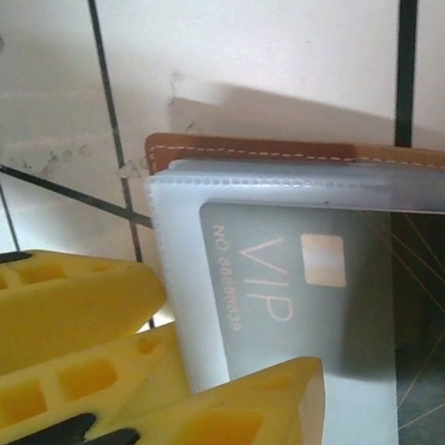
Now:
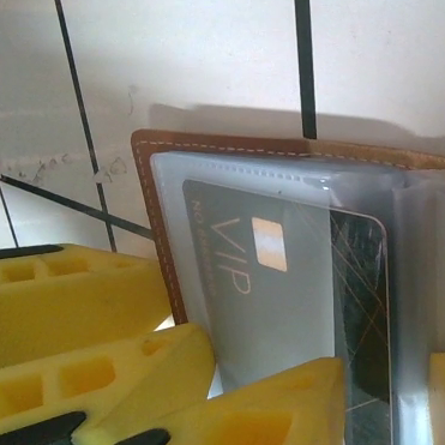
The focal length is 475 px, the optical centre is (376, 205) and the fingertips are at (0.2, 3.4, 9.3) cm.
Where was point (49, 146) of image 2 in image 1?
[64, 136]
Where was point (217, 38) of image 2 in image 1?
[292, 25]
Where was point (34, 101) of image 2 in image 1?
[47, 85]
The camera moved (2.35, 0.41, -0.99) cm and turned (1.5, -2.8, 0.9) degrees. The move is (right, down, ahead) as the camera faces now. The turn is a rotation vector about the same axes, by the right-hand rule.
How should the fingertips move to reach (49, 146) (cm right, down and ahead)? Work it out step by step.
Match in image 1: (64, 136)
Lens distortion: small
Without the rotation = (64, 136) rotated by (-1.5, 2.8, -0.9) degrees = (96, 155)
Disparity in x = 96 − 49 = 47 px
Pixels from centre = 96 − 376 = -280 px
Depth = (focal length × move right − pixels from centre × move ahead) / disparity = (475 × 2.35 − (-280) × (-0.99)) / 47 = (1116.25 − 277.2) / 47 = 839.05 / 47 = 17.9 cm
Right of the camera ≈ -12.5 cm
Down from the camera ≈ -2.2 cm
From the fingertips = (right, down, depth) − fingertips = (-12.5, -2.2, 17.9) − (0.2, 3.4, 9.3) = (-12.7, -5.6, 8.6) cm
Between the fingers? no
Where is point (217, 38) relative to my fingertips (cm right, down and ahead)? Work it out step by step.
Match in image 1: (292, 25)
Lens distortion: small
Without the rotation = (292, 25) rotated by (-1.5, 2.8, -0.9) degrees = (314, 42)
Disparity in x = 314 − 217 = 97 px
Pixels from centre = 314 − 376 = -62 px
Depth = (focal length × move right − pixels from centre × move ahead) / disparity = (475 × 2.35 − (-62) × (-0.99)) / 97 = (1116.25 − 61.38) / 97 = 1054.87 / 97 = 10.9 cm
Right of the camera = (x − centre x) × depth / focal length = (217 − 376) × 10.9 / 475 = -3.6 cm
Down from the camera = (y − centre y) × depth / focal length = (38 − 205) × 10.9 / 475 = -3.8 cm
From the fingertips = (right, down, depth) − fingertips = (-3.6, -3.8, 10.9) − (0.2, 3.4, 9.3) = (-3.8, -7.2, 1.6) cm
Between the fingers? no
